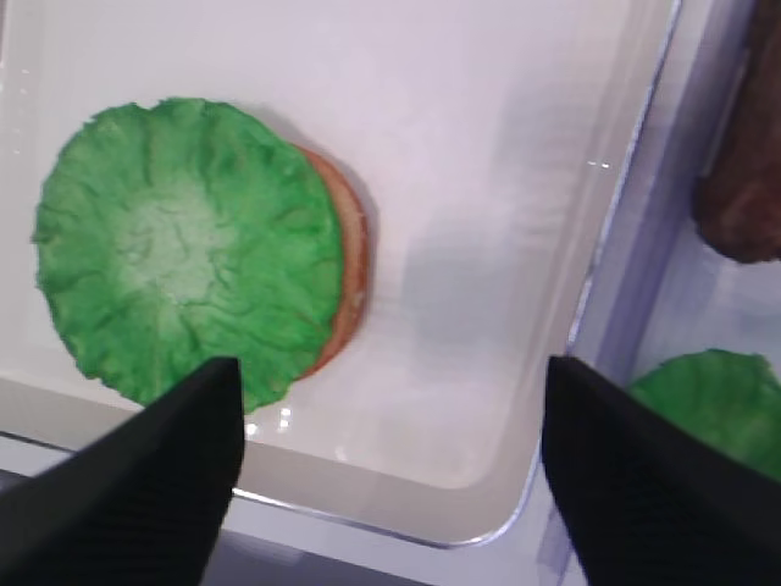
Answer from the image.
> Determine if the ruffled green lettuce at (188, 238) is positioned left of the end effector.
Yes
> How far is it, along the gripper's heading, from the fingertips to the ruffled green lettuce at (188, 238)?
106 mm
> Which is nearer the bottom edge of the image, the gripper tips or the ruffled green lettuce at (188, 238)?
The gripper tips
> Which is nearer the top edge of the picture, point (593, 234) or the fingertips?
Point (593, 234)
